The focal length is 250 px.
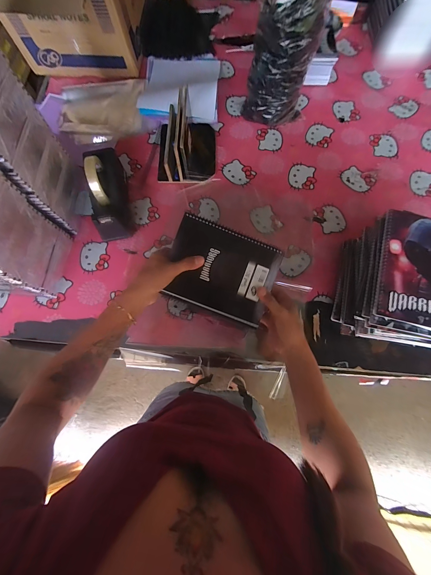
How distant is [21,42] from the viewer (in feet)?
2.475

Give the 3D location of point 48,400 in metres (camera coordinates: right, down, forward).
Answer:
(-0.234, 0.157, 0.353)

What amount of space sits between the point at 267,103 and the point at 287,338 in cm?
62.3

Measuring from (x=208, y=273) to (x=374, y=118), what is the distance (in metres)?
0.744

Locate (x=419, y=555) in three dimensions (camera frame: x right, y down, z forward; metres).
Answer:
(0.752, 0.987, 0.931)

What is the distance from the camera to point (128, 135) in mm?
757

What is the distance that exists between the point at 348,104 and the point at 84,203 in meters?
0.834

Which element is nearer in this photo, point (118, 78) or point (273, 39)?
point (273, 39)

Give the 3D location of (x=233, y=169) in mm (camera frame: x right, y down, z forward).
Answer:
(49, -331, 709)

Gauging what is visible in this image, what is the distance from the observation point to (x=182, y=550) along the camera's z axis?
0.181m

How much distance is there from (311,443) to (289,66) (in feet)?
2.547

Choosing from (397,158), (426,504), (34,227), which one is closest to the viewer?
(34,227)

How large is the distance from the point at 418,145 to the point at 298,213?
1.391ft

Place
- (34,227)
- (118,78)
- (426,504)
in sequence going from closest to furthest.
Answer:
(34,227)
(118,78)
(426,504)

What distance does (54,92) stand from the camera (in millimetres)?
851

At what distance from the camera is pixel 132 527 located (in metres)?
0.189

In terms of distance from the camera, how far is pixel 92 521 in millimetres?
186

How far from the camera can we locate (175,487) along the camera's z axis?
22.5cm

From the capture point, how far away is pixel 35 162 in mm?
499

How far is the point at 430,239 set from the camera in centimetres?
44.2

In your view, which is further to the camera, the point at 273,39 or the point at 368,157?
the point at 368,157

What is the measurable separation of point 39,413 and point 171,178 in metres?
0.587

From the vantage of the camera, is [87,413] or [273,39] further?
[87,413]
